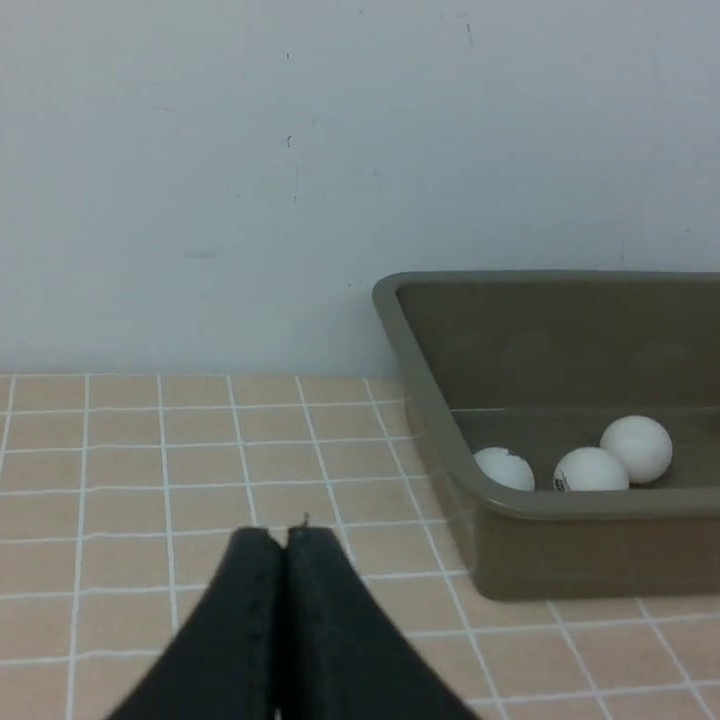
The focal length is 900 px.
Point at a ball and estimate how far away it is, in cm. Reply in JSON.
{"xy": [636, 438], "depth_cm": 51.7}
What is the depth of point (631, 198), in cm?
58.0
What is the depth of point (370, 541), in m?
0.485
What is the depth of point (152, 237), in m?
0.567
